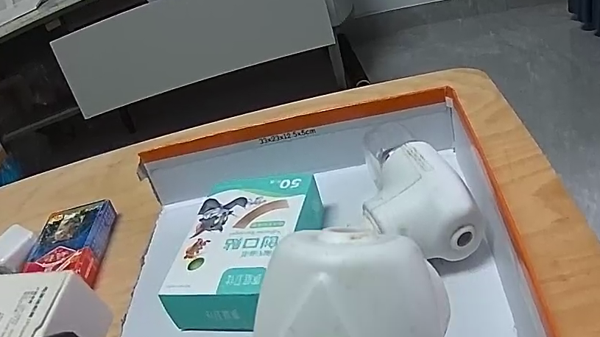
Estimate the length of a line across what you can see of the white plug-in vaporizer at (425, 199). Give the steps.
True size ≈ 6.9 cm
Edge pixels: (373, 172), (485, 231)
Apparent size = √((485 − 373)² + (231 − 172)²) = 127 px
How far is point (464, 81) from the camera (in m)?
0.461
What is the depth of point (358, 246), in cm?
11.2
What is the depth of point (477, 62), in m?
1.347
